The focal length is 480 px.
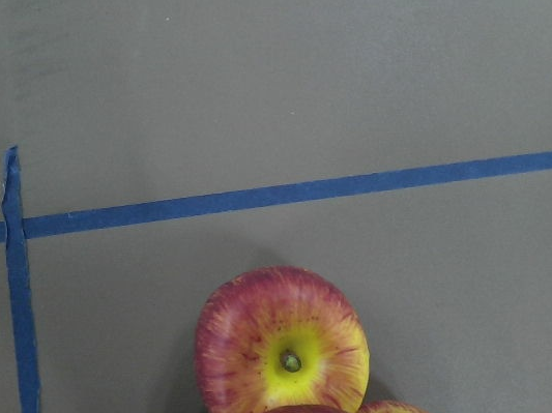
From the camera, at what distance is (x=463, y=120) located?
0.260 metres

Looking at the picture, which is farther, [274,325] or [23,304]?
[23,304]

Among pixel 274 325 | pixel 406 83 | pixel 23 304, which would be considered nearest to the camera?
pixel 274 325

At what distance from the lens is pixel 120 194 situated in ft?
0.783

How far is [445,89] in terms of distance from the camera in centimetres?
26.1

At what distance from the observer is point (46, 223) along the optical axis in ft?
0.767

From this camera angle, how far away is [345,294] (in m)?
0.244

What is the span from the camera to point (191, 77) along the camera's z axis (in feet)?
0.813

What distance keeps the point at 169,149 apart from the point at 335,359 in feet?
0.434

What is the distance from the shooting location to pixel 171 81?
24.7 cm

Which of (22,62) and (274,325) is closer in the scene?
(274,325)

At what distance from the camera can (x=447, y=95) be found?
10.26 inches

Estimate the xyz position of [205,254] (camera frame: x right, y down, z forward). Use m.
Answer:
(-0.035, 0.024, 0.240)

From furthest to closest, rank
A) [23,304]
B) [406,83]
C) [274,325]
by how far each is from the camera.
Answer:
[406,83] → [23,304] → [274,325]

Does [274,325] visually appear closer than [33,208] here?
Yes

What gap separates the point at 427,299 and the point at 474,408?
6.0 centimetres

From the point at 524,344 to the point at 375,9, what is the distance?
195mm

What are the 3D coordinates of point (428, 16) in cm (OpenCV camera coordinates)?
(8.4, -10.5, 26.4)

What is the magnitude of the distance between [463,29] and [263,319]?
0.651ft

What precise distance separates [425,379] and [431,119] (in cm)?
13.6

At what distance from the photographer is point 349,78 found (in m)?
0.256

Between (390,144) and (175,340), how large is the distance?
0.149 metres

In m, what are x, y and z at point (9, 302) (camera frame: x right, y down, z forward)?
(-0.127, 0.046, 0.229)
